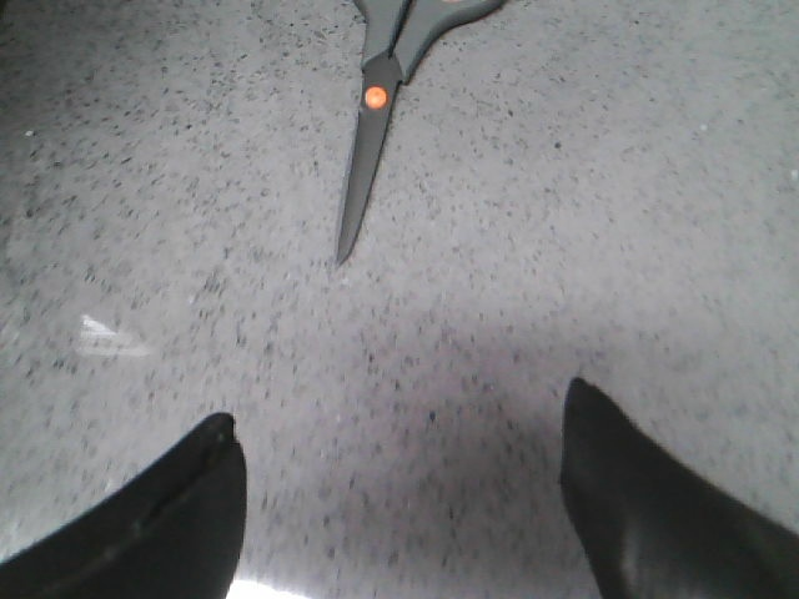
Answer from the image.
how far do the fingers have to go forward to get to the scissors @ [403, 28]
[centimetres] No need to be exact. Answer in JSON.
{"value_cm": 22}
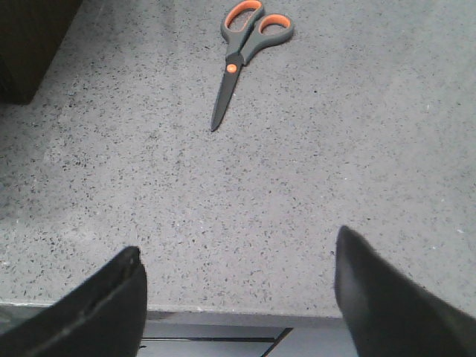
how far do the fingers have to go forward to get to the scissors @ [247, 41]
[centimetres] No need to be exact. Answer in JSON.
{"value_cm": 32}
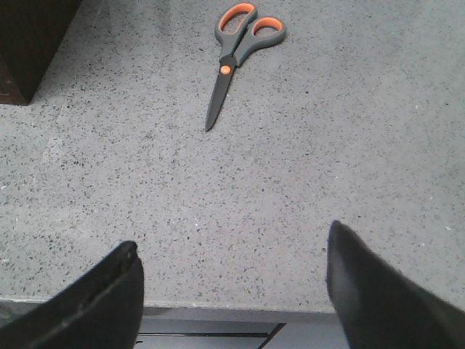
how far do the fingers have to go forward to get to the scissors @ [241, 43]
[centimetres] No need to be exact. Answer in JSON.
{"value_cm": 32}
